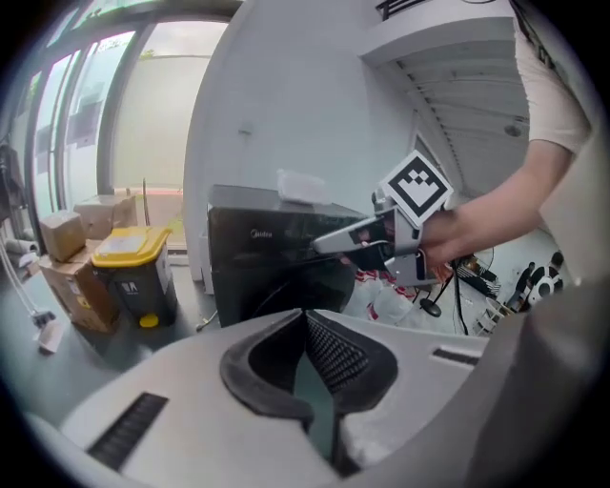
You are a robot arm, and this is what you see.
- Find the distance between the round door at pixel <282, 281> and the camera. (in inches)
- Approx. 15.0 inches
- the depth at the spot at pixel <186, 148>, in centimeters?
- Approx. 66.8 centimeters
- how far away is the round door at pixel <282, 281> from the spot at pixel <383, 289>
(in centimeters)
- Approx. 98.5 centimeters
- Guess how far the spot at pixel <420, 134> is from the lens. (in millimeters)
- Approx. 1712 millimeters
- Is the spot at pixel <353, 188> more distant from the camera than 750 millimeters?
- Yes
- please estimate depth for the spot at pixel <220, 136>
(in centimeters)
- Approx. 74.3 centimeters
